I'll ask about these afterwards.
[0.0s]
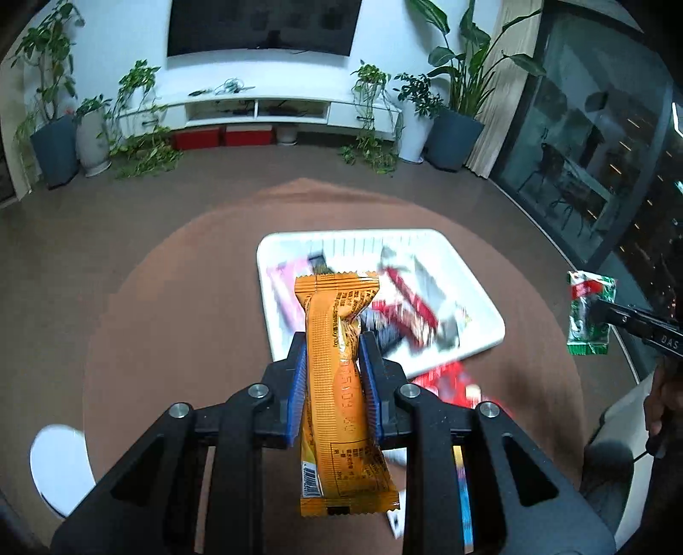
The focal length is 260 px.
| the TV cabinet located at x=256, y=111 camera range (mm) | 1476 |
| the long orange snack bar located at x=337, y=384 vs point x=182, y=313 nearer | long orange snack bar located at x=337, y=384 |
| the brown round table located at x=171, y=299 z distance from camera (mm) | 274 |
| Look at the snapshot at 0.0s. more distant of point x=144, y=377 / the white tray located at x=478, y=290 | white tray located at x=478, y=290 |
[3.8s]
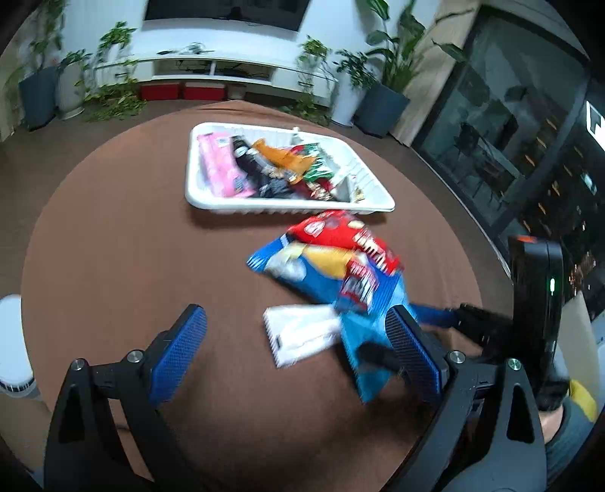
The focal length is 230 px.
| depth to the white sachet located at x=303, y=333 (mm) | 164 |
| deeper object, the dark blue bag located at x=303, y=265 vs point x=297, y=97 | point x=297, y=97 |
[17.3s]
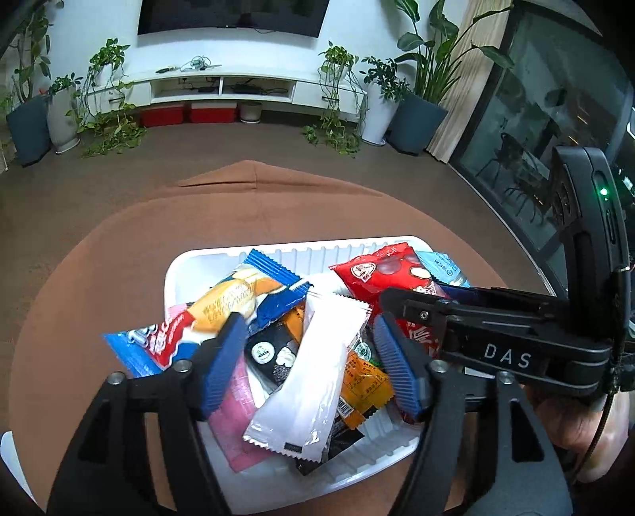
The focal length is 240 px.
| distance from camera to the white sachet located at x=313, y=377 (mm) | 115 |
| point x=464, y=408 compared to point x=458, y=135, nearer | point x=464, y=408 |
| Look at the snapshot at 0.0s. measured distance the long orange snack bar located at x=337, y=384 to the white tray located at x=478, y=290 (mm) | 303 |
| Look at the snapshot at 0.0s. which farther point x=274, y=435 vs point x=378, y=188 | point x=378, y=188 |
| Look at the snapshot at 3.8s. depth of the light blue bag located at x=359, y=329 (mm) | 163 |
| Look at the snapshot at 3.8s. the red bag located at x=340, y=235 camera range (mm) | 221 |
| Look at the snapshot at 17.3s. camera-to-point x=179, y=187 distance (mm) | 253 |
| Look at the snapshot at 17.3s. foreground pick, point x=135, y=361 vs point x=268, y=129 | point x=135, y=361 |
